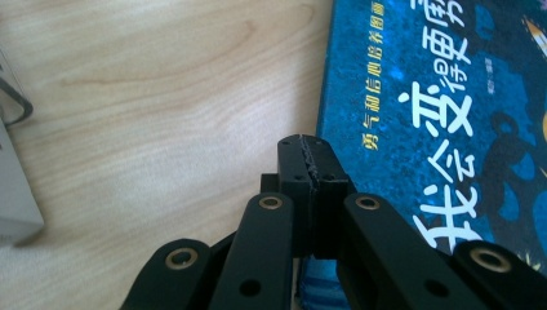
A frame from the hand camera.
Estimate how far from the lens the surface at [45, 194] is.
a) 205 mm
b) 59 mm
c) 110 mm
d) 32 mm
c
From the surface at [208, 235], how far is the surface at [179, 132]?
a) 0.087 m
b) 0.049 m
b
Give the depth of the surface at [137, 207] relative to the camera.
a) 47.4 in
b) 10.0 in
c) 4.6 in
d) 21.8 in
c
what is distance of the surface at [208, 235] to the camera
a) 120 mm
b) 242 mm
a
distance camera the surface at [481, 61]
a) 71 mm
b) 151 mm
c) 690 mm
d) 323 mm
b
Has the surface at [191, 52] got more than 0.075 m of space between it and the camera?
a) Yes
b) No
a
